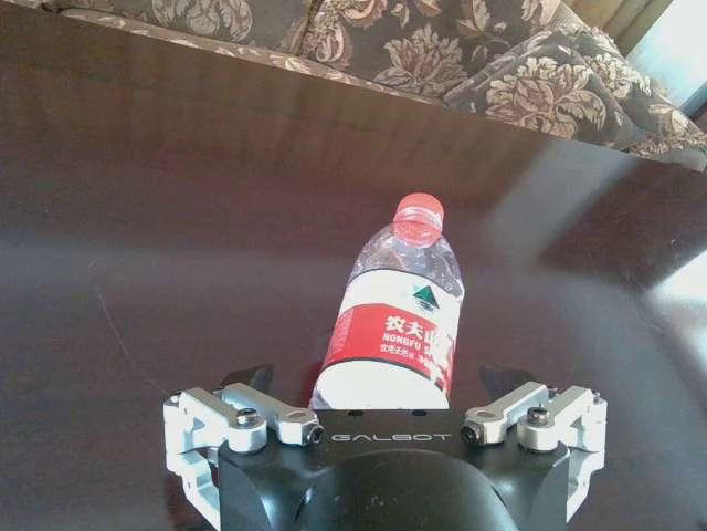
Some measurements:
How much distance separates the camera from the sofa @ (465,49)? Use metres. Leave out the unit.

1.327

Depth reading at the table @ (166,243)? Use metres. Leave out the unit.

0.256

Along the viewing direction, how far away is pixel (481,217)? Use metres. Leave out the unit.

0.382

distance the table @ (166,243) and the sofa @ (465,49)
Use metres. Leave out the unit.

1.338

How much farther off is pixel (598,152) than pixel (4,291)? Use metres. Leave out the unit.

0.344

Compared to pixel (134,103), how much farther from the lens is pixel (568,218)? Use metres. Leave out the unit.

0.119

